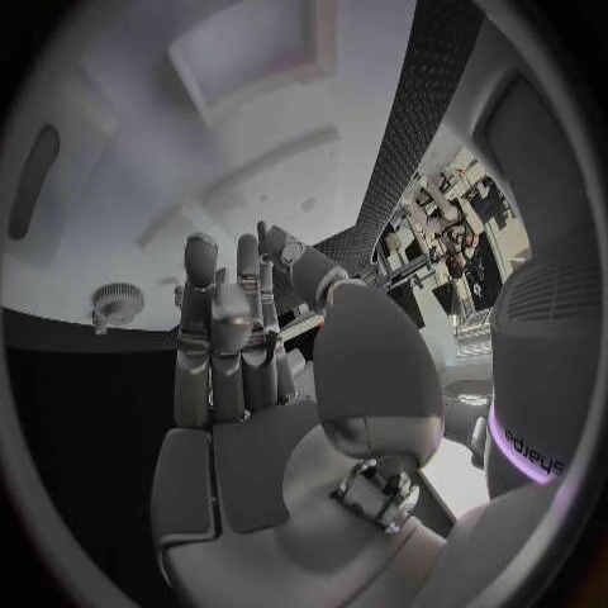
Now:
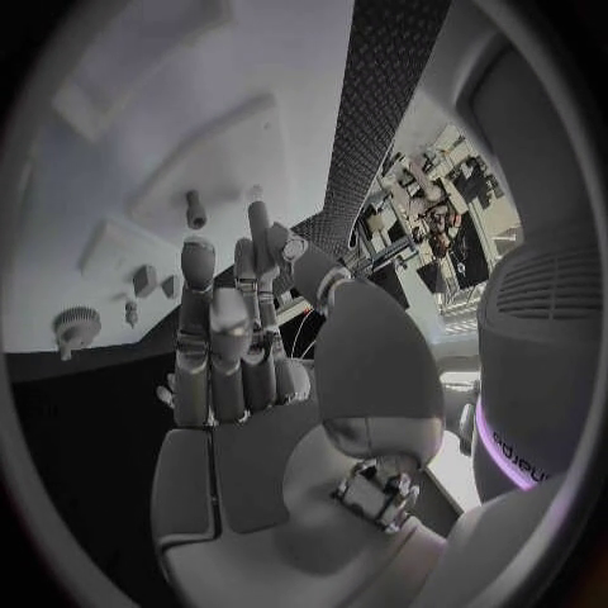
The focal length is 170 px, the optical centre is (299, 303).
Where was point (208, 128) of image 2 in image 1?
[287, 147]
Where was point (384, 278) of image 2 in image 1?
[400, 295]
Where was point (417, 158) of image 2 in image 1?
[434, 178]
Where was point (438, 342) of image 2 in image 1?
[452, 365]
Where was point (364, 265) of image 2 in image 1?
[381, 282]
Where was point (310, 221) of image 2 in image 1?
[342, 234]
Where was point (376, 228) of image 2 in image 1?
[394, 246]
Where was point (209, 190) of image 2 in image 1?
[275, 198]
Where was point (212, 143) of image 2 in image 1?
[287, 160]
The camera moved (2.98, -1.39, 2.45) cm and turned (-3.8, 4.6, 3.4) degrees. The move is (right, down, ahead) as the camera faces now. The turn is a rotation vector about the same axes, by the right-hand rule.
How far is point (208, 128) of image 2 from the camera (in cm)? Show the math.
Match in image 1: (287, 147)
Lens distortion: too large to triangulate
Estimated depth ≈ 6.7 cm
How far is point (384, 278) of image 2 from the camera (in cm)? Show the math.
Match in image 1: (400, 295)
Lens distortion: too large to triangulate
Estimated depth ≈ 125.1 cm
